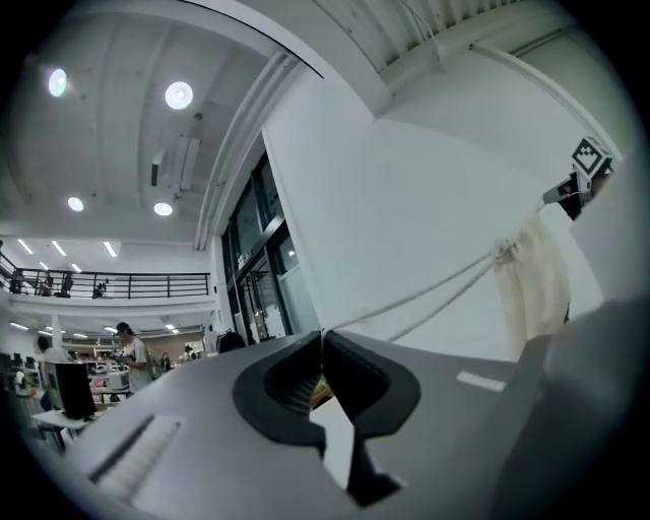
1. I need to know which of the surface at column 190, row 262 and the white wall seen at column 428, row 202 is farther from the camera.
surface at column 190, row 262
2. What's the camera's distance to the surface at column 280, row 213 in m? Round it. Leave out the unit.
2.2
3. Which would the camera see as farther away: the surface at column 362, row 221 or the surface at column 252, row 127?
surface at column 252, row 127
